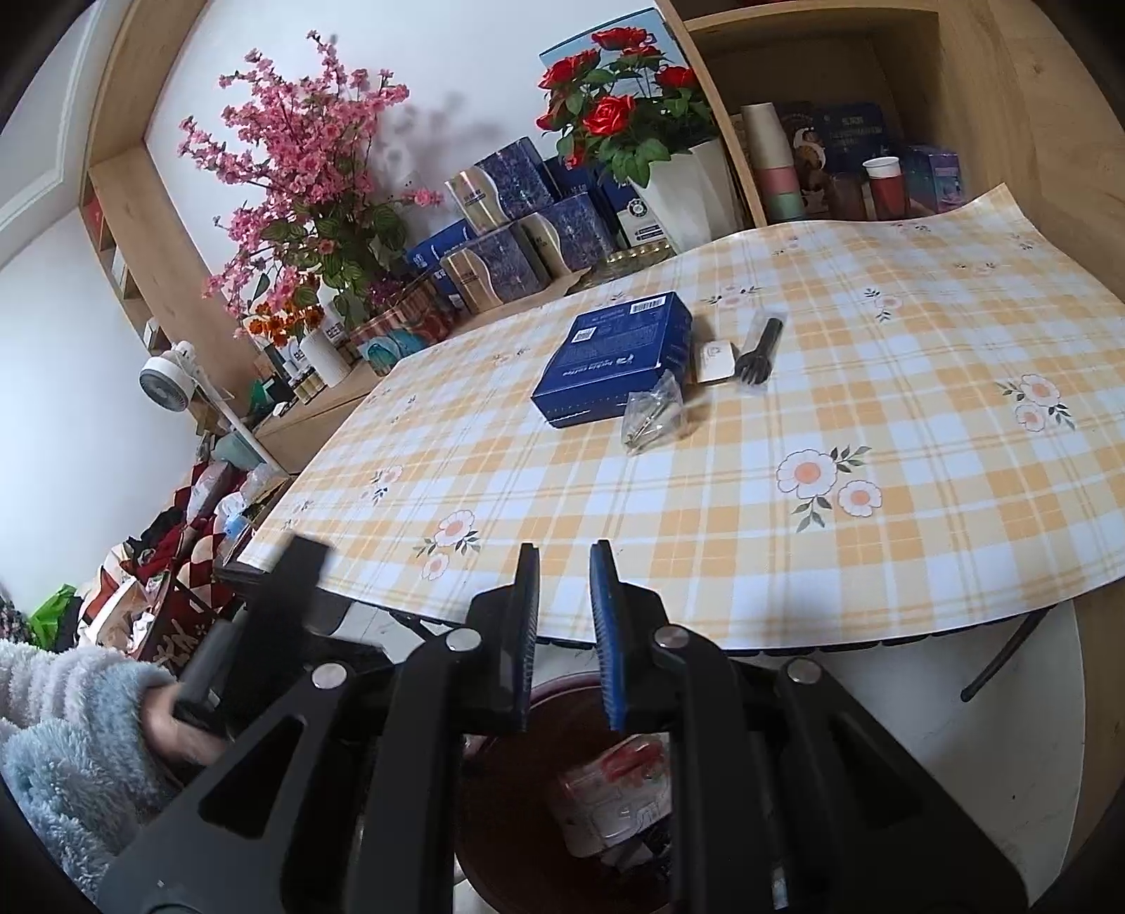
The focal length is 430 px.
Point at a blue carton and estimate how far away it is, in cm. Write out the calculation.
Pixel: (615, 353)
Edges: (538, 383), (689, 339)
Apparent size = sqrt((689 - 538)**2 + (383 - 339)**2) = 157 px
Actual size ~ 13.6 cm
Distance = focal length * actual size / apparent size = 430 * 13.6 / 157 = 37.2 cm
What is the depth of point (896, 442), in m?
0.210
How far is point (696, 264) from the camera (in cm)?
56.1
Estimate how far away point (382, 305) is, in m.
1.054
